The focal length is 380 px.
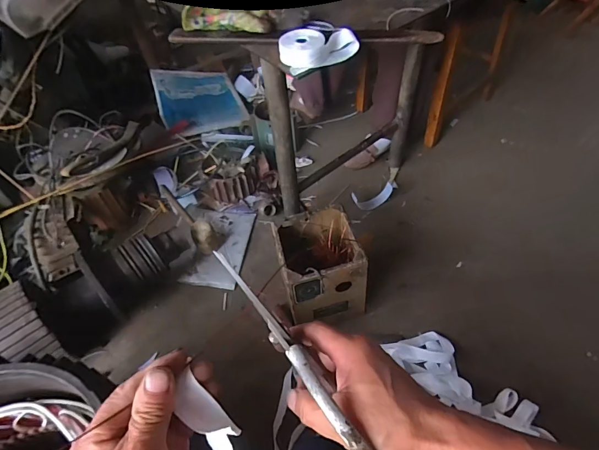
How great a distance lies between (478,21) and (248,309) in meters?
1.242

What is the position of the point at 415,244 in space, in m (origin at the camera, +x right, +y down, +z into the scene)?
(0.348, 0.058, 1.122)

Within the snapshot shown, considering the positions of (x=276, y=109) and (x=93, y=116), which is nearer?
(x=276, y=109)

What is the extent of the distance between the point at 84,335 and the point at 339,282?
67.0cm

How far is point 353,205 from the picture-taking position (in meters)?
1.244

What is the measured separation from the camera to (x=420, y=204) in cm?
123.7

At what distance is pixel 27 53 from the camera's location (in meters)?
1.001

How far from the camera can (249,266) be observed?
1136 mm

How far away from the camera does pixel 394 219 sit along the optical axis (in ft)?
3.957

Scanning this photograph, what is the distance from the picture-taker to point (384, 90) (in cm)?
120.3

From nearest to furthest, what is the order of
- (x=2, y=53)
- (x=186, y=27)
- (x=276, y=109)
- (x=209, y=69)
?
(x=186, y=27) → (x=276, y=109) → (x=2, y=53) → (x=209, y=69)

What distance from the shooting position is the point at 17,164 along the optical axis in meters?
1.112

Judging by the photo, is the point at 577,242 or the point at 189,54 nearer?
the point at 577,242

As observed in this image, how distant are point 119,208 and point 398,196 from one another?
3.009ft

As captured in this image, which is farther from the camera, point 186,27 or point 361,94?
point 361,94

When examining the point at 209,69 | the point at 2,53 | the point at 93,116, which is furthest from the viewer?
the point at 209,69

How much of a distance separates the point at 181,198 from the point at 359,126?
2.846ft

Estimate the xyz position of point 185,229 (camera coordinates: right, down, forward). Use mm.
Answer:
(-362, 15, 1188)

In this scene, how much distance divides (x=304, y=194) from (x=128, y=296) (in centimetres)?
63.9

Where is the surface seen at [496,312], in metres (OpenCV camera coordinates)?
(0.528, 0.233, 1.003)

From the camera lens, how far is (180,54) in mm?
1969

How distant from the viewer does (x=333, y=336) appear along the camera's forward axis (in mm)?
297

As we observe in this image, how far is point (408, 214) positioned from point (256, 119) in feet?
2.130
